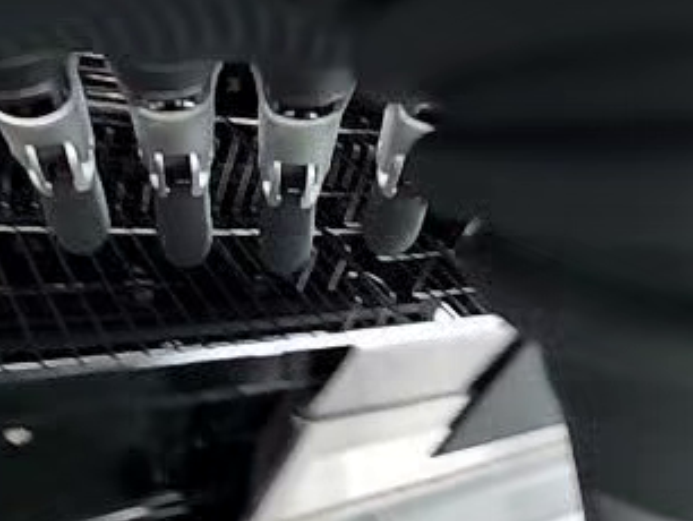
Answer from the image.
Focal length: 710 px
**Question:** Which has the larger distance to the camera, point (347, 383) or point (599, 390)?
**Answer:** Point (347, 383).

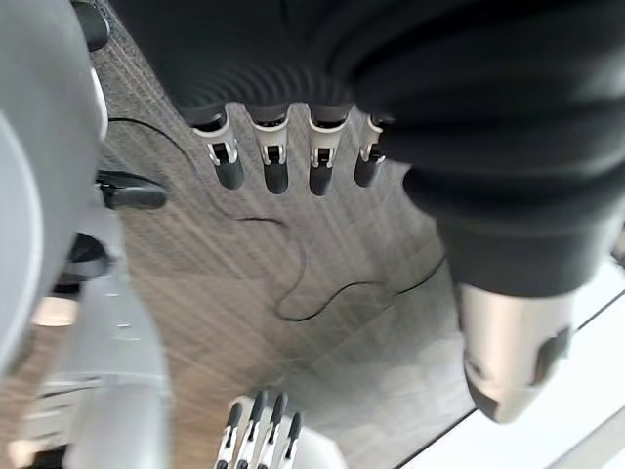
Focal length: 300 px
**Question:** Which has the larger distance to the camera, point (250, 235) or point (206, 121)?
**Answer:** Point (250, 235).

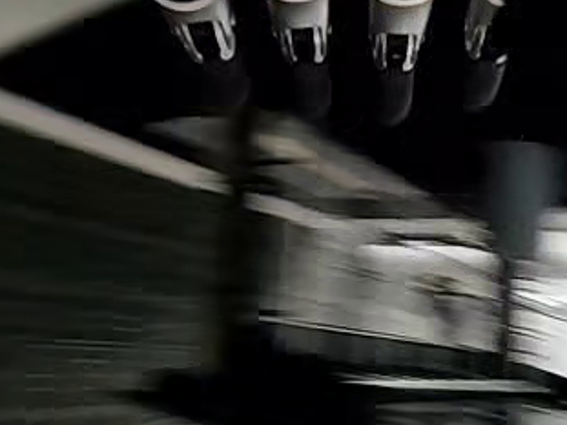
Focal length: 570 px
**Question:** Which has the larger distance to the camera, point (525, 236) or point (97, 354)?
**Answer:** Point (97, 354).

